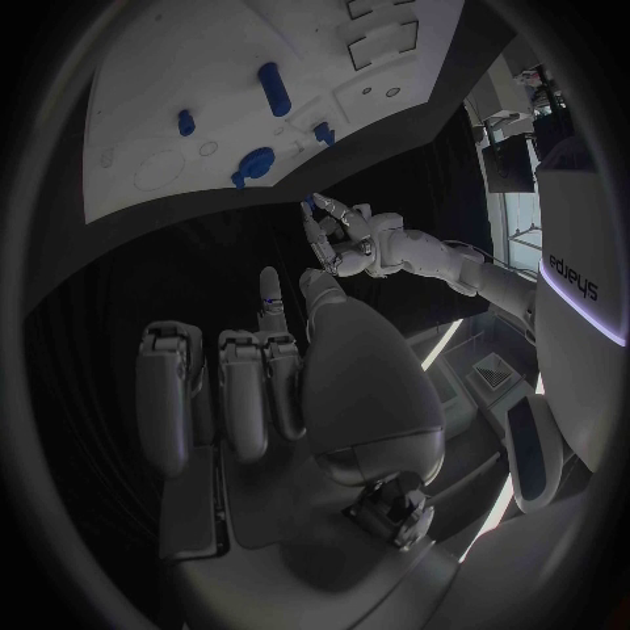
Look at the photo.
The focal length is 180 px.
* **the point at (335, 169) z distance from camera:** 0.492 m
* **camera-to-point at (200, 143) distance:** 0.138 m
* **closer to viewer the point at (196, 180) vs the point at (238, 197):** The point at (196, 180)
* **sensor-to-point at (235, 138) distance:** 0.166 m
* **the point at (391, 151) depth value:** 0.483 m
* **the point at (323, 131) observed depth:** 0.211 m
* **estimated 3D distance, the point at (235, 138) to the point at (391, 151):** 0.570 m
